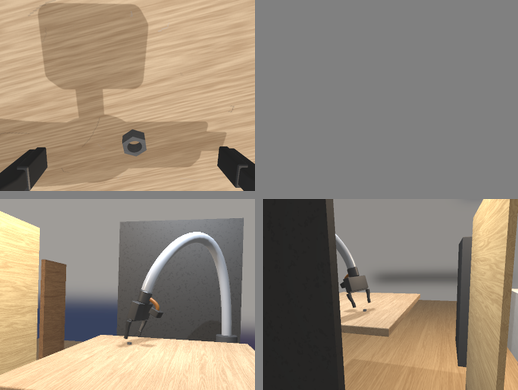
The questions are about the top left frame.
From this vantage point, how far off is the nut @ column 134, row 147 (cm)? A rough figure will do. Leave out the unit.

14

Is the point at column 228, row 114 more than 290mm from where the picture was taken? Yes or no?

No.

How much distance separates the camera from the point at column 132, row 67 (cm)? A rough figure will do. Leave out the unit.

12

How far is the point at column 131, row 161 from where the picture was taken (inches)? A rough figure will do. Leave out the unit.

6

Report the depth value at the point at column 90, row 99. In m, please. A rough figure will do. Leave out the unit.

0.13

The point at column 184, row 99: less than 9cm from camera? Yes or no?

No.

